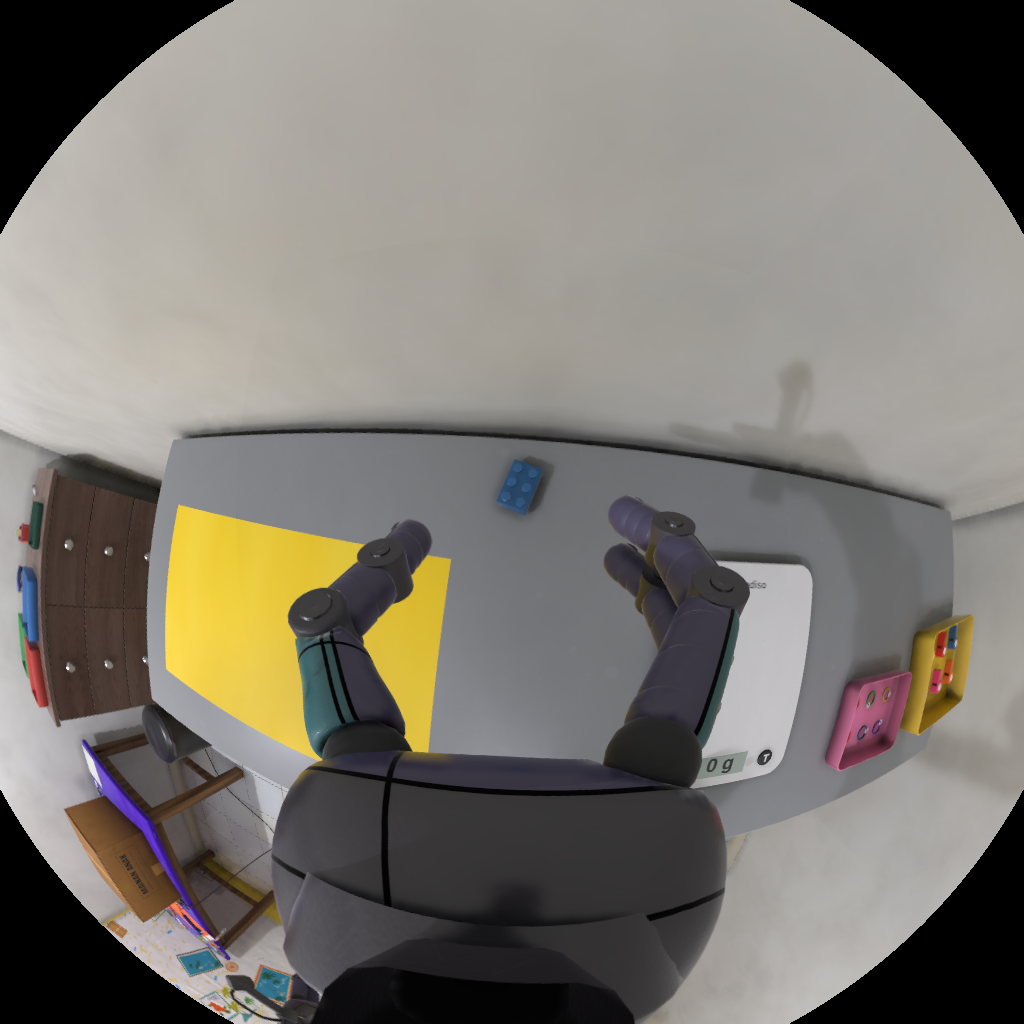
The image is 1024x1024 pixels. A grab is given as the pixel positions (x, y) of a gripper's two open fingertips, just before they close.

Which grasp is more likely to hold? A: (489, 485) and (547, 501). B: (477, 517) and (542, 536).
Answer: A

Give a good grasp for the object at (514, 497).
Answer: [[494, 478], [546, 499]]

